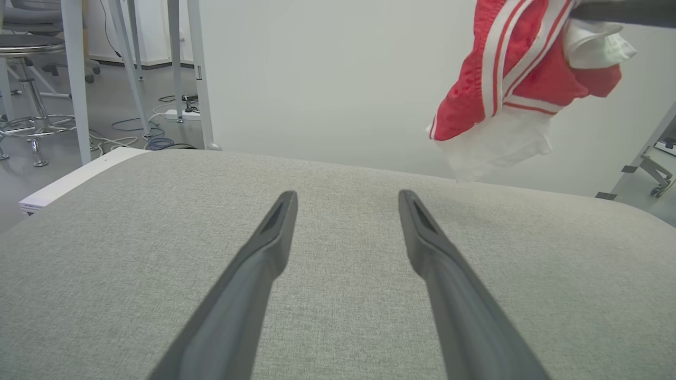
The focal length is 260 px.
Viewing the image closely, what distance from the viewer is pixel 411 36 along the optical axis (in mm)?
576

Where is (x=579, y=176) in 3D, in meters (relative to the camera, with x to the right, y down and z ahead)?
(0.687, -0.014, 0.707)

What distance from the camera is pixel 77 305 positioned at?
0.202 metres

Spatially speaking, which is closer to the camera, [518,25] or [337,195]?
[518,25]

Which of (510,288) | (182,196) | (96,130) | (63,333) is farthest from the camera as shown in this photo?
(96,130)

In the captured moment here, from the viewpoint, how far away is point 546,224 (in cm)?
38.6

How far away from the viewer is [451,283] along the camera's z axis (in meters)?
0.066

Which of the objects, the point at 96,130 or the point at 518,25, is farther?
the point at 96,130

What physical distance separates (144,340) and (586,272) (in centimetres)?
46.7

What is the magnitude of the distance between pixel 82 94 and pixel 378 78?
0.995m

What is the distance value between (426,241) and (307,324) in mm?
176

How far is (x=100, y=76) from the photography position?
7.346 ft

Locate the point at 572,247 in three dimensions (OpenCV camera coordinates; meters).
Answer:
(0.325, 0.092, 0.344)

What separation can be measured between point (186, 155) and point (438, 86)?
573mm

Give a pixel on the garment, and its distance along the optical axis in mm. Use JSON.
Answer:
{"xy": [523, 80], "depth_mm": 243}

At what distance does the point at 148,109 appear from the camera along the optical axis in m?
1.691

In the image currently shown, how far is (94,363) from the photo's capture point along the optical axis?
0.171 meters

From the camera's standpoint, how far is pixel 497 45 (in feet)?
0.720
